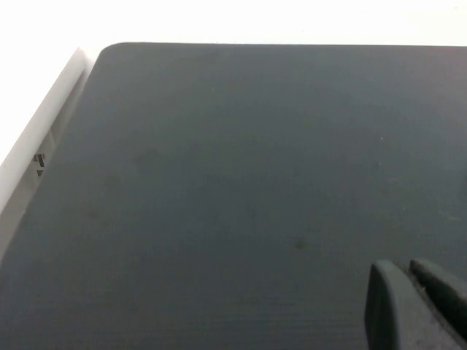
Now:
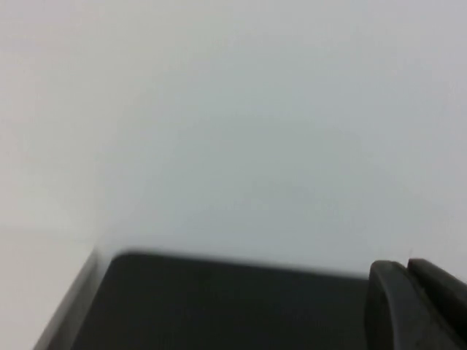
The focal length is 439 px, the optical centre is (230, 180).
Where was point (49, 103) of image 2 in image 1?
out of view
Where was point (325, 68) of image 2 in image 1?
out of view
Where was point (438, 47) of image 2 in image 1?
out of view
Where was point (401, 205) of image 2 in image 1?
out of view
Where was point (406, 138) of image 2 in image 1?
out of view
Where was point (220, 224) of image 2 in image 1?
out of view
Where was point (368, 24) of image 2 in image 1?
out of view
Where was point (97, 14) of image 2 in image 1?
out of view
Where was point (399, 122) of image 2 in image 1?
out of view
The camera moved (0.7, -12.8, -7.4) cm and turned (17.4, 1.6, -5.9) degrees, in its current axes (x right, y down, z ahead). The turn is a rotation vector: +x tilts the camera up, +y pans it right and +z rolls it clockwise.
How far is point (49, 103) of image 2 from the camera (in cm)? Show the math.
Match in image 1: out of view, so can't triangulate
Estimated depth: about 58.5 cm
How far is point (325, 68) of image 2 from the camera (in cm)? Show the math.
Match in image 1: out of view, so can't triangulate
Estimated depth: about 54.2 cm
